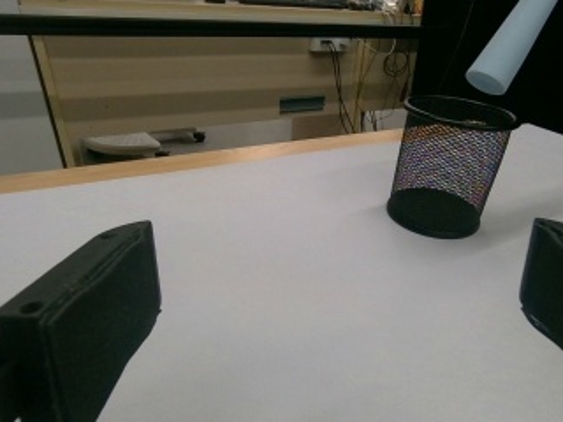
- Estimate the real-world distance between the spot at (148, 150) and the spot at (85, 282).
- Around 1.91 metres.
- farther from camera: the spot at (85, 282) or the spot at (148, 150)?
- The spot at (148, 150).
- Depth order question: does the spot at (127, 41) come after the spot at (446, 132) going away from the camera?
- Yes.
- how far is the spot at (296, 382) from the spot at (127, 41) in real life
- Around 1.29 metres.
